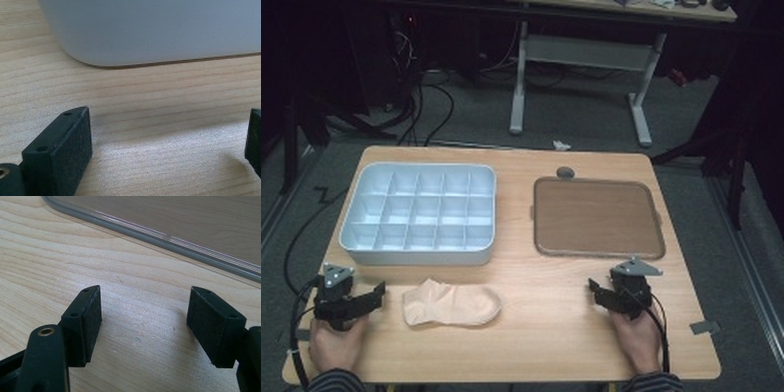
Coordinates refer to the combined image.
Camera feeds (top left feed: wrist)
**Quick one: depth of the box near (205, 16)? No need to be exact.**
105 millimeters.

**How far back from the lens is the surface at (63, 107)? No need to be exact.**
119 millimeters.

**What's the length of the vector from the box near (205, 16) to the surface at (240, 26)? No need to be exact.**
21 millimeters.

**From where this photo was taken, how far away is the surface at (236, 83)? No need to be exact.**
126 millimeters.

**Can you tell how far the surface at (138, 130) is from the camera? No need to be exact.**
112 millimeters.

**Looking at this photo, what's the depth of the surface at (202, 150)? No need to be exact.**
106 millimeters.

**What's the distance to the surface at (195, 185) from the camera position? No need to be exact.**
98 millimeters.

